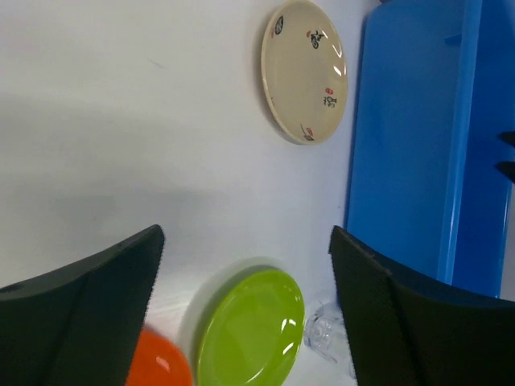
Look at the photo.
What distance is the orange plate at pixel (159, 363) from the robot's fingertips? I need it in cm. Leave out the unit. 16.9
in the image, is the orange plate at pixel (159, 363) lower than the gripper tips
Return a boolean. true
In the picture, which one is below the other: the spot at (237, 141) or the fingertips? the fingertips
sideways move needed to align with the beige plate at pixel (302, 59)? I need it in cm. 5.5 right
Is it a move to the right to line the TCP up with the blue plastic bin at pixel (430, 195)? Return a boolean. true
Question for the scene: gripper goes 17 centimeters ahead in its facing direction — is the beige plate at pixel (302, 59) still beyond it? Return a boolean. true
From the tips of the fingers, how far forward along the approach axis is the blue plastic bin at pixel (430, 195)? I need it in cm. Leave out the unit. 14.1
